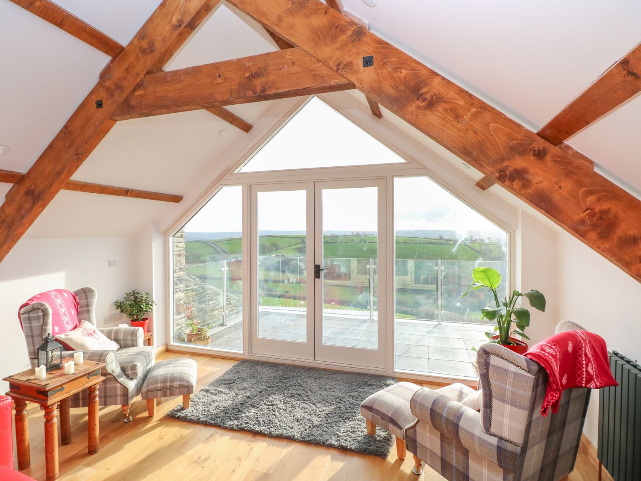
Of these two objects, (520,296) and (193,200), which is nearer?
(520,296)

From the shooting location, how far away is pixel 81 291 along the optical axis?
3232mm

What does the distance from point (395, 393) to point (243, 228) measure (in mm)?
2545

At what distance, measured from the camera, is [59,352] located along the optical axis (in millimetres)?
2367

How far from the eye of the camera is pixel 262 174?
4121mm

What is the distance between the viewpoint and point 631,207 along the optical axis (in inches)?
48.3

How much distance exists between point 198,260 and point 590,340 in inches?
158

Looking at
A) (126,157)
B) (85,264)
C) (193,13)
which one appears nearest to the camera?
(193,13)

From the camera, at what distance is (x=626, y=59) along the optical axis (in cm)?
97

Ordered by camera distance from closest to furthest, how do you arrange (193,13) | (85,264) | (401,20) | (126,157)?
(401,20) → (193,13) → (126,157) → (85,264)

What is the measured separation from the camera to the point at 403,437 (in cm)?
216

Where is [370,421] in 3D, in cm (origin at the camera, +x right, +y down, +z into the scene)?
(36, 129, 255)

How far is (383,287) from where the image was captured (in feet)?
12.3

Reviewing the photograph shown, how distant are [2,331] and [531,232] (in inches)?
182

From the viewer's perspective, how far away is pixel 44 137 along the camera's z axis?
8.21 ft

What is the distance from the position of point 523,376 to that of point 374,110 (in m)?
2.55

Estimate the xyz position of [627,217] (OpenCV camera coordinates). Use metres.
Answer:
(1.05, -0.08, 1.23)

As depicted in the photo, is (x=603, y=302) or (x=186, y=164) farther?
(x=186, y=164)

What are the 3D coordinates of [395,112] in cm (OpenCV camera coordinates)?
(34, -58, 161)

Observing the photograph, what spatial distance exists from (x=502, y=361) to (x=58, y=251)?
12.8ft

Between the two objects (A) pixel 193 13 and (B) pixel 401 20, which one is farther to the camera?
(A) pixel 193 13

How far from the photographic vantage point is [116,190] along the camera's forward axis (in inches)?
133

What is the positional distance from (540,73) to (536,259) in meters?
2.33
